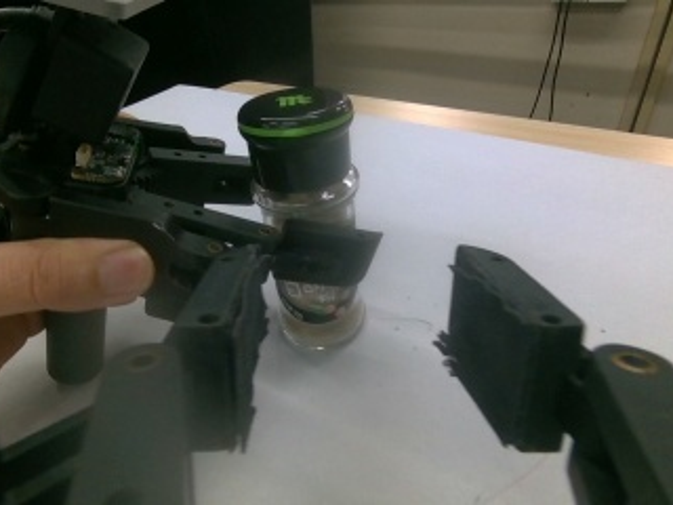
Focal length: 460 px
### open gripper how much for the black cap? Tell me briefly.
1.4 in, roughly.

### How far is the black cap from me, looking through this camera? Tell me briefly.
Roughly 5.8 in from the viewpoint.

